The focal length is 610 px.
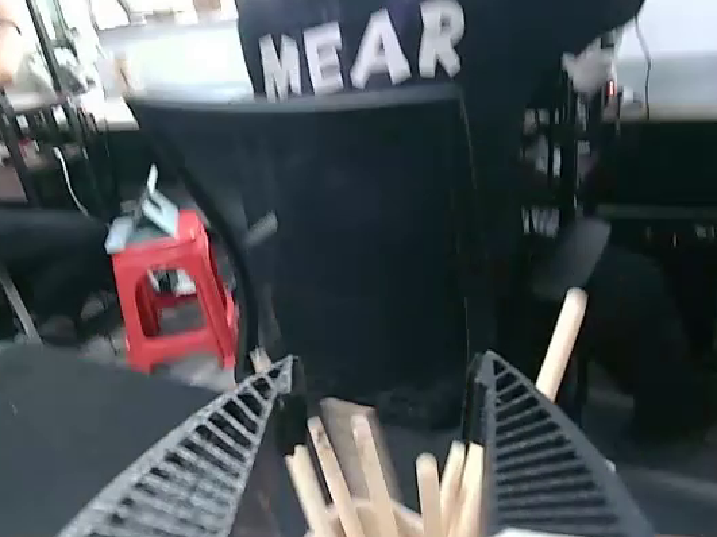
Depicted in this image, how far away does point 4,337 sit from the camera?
1.66 m

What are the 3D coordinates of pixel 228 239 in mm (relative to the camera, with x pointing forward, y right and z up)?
(878, -186, 42)

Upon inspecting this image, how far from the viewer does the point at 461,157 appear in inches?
23.98

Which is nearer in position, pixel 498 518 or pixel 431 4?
pixel 498 518

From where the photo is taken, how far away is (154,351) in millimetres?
1479

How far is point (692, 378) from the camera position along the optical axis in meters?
1.05

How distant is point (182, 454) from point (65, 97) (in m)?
2.08

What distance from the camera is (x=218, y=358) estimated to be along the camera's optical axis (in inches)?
58.67

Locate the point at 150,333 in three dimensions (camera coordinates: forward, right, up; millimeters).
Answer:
(1523, -515, -163)

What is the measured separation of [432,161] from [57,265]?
4.444ft

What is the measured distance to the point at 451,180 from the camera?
2.060 feet

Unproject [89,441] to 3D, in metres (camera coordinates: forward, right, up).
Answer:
(0.470, -0.205, -0.133)

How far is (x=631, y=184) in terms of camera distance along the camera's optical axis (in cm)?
130.1

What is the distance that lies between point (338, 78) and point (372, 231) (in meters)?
0.17

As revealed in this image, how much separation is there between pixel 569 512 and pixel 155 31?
2.46m

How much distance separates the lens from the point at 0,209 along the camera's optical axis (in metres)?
1.67

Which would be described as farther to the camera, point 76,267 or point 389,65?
point 76,267

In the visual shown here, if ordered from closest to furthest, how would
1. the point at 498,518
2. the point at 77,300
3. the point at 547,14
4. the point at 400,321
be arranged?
the point at 498,518 < the point at 547,14 < the point at 400,321 < the point at 77,300

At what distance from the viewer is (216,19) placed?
2140 millimetres

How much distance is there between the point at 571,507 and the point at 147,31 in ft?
8.14

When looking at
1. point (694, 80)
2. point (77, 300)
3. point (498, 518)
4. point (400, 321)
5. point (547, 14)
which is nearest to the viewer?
point (498, 518)

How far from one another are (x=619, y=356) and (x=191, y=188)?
2.362 feet

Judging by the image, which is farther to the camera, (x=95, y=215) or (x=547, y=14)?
(x=95, y=215)
